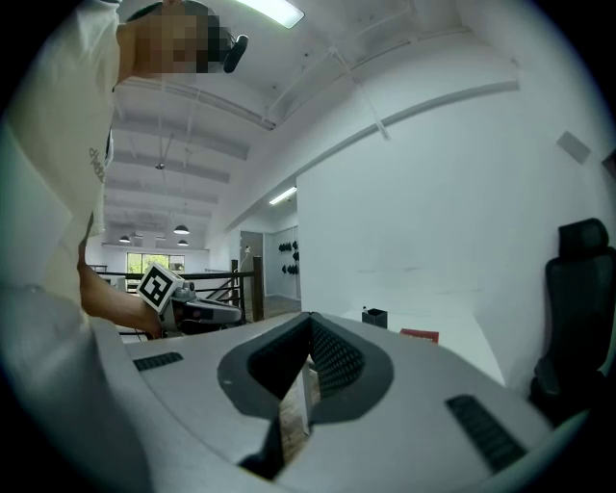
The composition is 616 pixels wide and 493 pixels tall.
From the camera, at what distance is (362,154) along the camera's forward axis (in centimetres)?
98.9

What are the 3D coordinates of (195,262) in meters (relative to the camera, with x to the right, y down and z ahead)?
(-4.624, 0.685, 5.058)

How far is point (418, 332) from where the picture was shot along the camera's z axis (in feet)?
1.49

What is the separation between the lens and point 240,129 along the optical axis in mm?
2143

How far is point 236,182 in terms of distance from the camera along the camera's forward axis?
3.10m

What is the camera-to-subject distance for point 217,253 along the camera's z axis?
4.74 meters

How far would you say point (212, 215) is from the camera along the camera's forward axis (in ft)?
16.39

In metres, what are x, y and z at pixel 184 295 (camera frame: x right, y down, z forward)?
(-0.228, 0.091, 0.211)

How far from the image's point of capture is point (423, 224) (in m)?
0.70

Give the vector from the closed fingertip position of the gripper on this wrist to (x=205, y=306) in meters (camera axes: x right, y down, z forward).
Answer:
(-0.178, 0.056, 0.110)

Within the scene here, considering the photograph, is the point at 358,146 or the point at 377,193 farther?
the point at 358,146

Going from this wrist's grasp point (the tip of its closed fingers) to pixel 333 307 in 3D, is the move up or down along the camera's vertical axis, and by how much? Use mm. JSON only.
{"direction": "down", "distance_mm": 445}

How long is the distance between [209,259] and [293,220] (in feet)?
13.13

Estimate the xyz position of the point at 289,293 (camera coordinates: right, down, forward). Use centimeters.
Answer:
(-60.1, 145.8, 430.5)

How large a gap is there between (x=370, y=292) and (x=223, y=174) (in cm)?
442.8

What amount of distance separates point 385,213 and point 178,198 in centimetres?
564.8

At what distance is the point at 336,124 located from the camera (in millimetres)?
1108

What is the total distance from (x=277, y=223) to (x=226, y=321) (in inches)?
185.56

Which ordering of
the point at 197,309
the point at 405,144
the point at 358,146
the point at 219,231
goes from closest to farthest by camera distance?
the point at 197,309 → the point at 405,144 → the point at 358,146 → the point at 219,231

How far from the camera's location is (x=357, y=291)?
3.200 feet

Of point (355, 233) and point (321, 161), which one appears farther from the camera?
point (321, 161)

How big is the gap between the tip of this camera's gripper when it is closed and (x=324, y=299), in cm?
115.2

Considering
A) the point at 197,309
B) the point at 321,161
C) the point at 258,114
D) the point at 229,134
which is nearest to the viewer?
the point at 197,309

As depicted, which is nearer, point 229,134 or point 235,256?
point 229,134

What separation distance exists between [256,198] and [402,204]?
6.487ft

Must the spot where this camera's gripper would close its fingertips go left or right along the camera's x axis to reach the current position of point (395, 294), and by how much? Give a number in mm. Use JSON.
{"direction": "right", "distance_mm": 537}

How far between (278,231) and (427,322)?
460.9 centimetres
